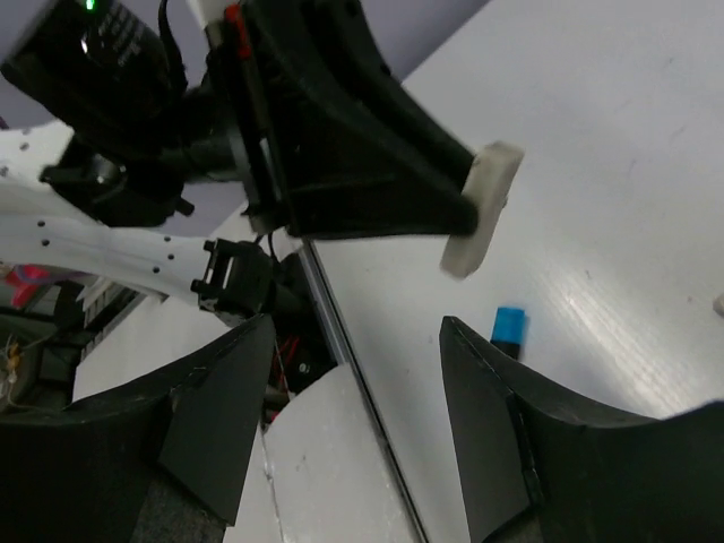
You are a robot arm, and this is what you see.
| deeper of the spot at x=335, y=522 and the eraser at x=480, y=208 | The spot at x=335, y=522 |
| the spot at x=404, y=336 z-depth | 47.4 centimeters |
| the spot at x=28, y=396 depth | 208.6 centimeters |
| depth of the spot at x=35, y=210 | 33.5 centimeters |
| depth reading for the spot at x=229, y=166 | 22.8 centimeters |
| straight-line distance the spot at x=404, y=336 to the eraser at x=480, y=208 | 32.2 centimeters |
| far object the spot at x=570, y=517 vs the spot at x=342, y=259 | The spot at x=342, y=259 |
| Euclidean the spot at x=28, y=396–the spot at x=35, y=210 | 232.1 centimeters |
